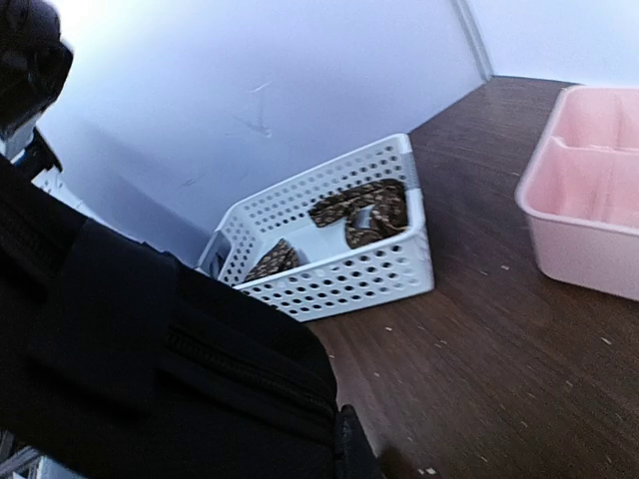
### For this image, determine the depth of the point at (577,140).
Around 31.3 cm.

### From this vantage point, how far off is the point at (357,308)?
Around 34.5 cm.

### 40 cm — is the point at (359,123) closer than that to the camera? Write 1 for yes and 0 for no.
0

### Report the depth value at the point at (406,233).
Around 26.9 cm.

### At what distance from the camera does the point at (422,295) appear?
Around 31.8 cm.

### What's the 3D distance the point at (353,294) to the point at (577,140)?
Around 32.1 cm.

